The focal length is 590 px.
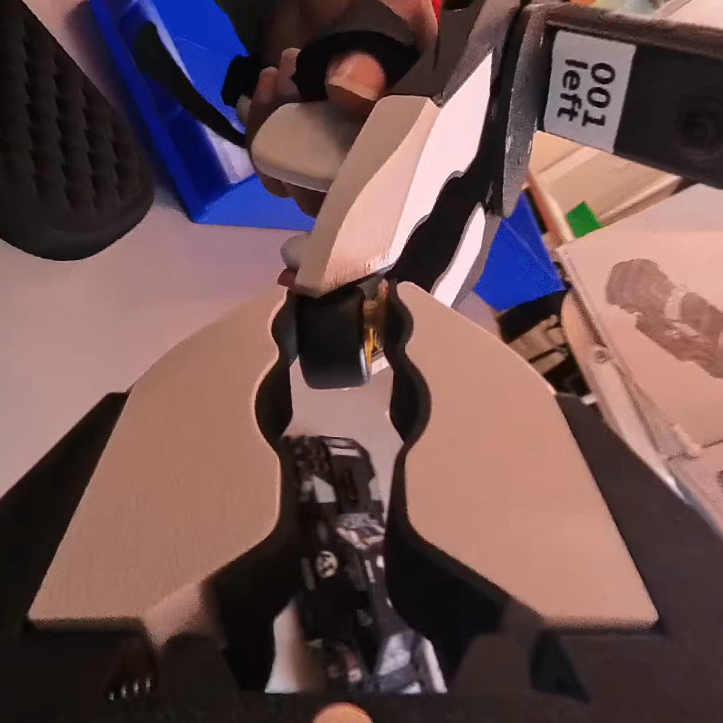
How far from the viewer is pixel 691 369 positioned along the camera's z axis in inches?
17.42

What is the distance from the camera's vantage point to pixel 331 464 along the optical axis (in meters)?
0.344

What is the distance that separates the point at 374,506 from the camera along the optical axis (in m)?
0.360

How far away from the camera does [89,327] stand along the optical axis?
0.280m

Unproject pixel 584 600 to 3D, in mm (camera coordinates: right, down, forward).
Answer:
(24, 26, 67)

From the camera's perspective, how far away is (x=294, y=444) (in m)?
0.342

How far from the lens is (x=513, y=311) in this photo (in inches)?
105.05

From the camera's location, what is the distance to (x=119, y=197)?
0.310 meters

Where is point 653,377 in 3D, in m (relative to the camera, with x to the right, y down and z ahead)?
(0.217, 0.010, 0.450)

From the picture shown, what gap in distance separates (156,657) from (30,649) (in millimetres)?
13

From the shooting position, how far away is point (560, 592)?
0.222 feet
